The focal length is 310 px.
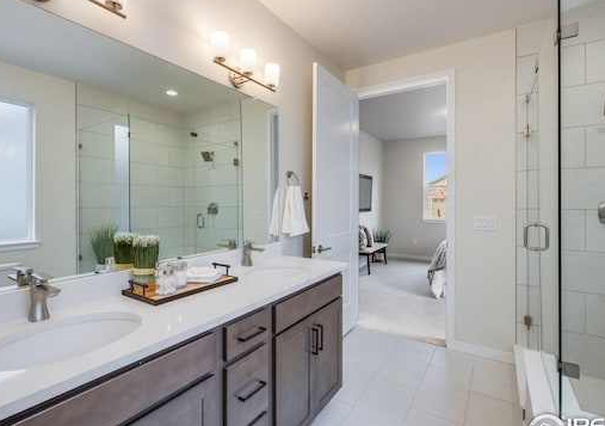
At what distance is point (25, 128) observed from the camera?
3.34 feet

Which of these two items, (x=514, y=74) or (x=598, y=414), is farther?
(x=514, y=74)

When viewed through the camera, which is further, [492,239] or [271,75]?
[492,239]

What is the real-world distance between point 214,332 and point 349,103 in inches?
95.0

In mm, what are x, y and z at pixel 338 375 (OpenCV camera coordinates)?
(209, 970, 1815)

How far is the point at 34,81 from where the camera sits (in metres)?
1.05

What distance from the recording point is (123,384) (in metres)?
0.74

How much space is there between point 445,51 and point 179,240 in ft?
8.66

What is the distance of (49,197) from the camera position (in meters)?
1.07

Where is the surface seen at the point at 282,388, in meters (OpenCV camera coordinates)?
(-0.09, 0.77, 1.31)

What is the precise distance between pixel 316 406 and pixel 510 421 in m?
1.09

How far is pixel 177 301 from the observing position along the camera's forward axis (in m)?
1.16

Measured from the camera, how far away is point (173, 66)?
1.51 meters

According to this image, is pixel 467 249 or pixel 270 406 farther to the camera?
pixel 467 249

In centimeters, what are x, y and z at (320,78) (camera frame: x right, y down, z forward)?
(13, -103, 238)

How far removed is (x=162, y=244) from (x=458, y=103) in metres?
2.53

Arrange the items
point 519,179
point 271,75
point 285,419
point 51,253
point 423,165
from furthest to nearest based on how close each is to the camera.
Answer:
1. point 423,165
2. point 519,179
3. point 271,75
4. point 285,419
5. point 51,253

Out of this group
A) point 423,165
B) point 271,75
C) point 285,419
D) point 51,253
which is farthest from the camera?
point 423,165

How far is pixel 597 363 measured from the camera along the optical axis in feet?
5.39

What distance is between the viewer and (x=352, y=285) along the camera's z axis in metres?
2.87

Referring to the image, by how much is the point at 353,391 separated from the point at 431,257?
5129 mm

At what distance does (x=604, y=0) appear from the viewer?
1.67 m

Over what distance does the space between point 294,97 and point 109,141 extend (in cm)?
151
